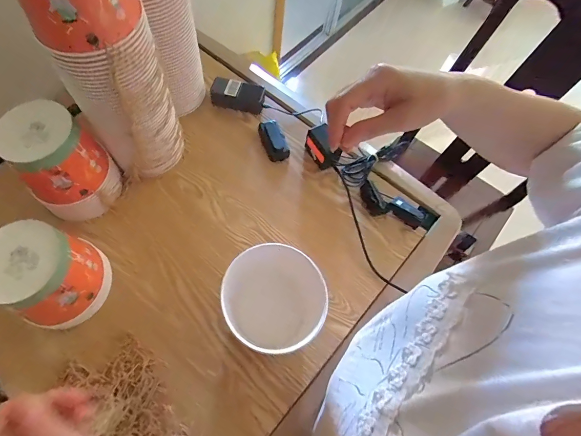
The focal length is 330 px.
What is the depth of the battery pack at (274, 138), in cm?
79.8
